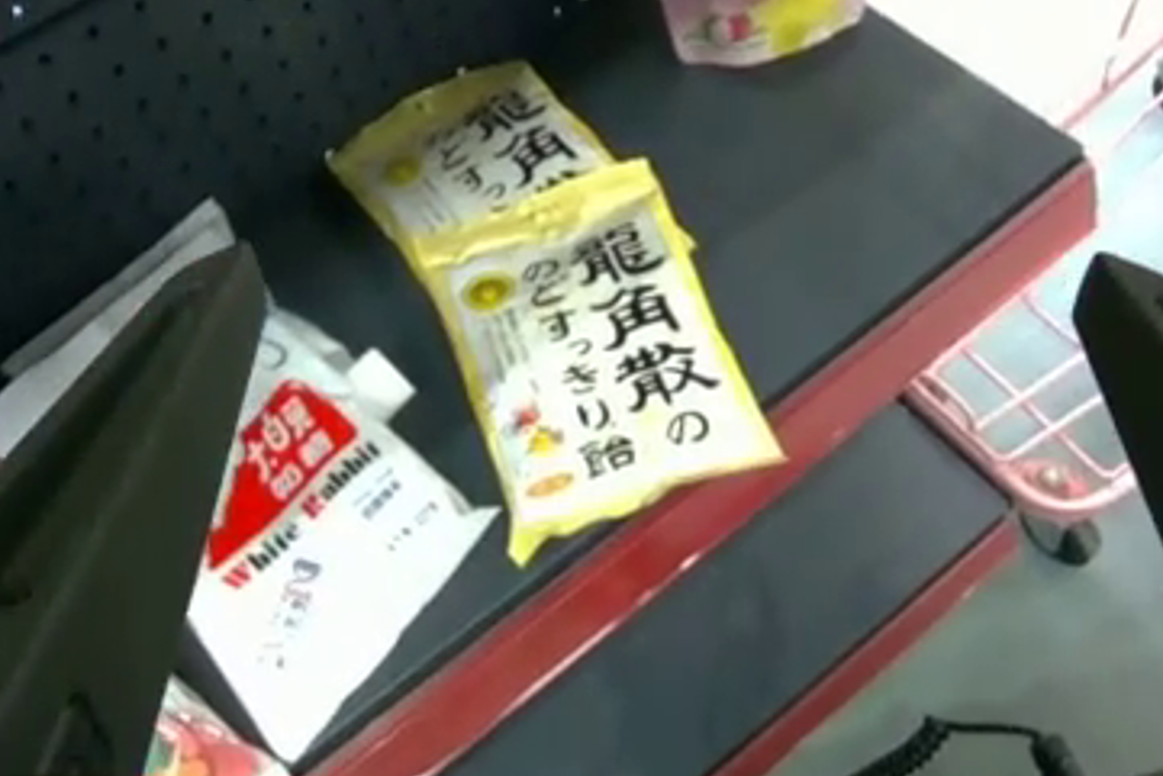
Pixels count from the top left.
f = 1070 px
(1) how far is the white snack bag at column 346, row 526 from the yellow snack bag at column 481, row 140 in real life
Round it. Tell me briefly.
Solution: Around 24 cm, point to point.
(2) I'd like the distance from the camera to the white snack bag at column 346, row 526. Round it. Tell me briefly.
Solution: Roughly 48 cm.
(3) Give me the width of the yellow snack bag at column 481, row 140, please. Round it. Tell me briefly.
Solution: Close to 13 cm.
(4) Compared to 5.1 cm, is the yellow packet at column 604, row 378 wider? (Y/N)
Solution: Y
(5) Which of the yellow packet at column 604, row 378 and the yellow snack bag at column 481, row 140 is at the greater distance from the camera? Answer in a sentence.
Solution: The yellow snack bag is the farther one.
